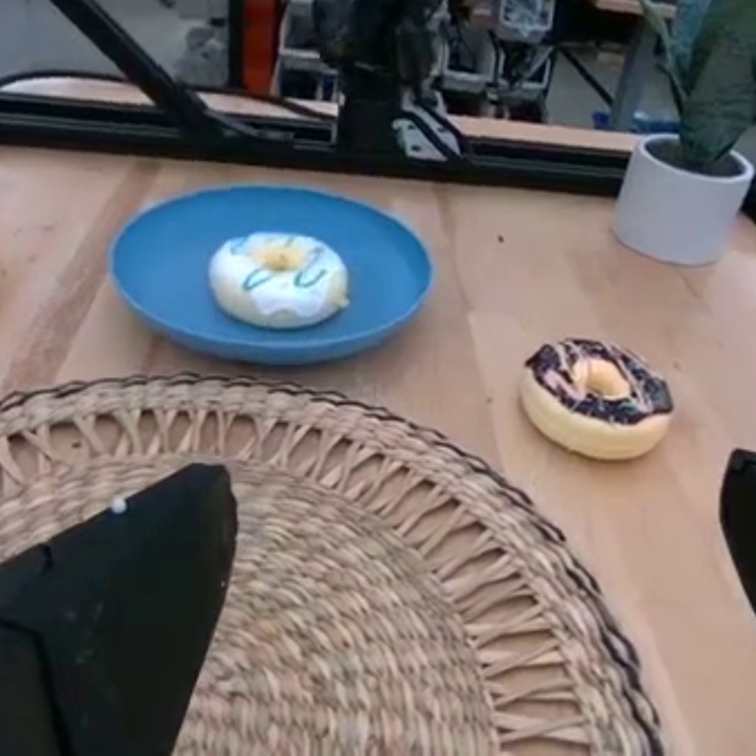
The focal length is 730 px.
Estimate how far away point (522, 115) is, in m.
2.200
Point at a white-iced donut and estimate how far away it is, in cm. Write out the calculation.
Pixel: (278, 271)
Opposite edges: (211, 280), (347, 280)
Apparent size = 347 - 211 = 136 px
Real size ~ 7.9 cm
Depth = focal length * real size / apparent size = 730 * 7.9 / 136 = 42.4 cm
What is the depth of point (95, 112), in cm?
62.2
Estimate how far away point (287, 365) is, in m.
0.406
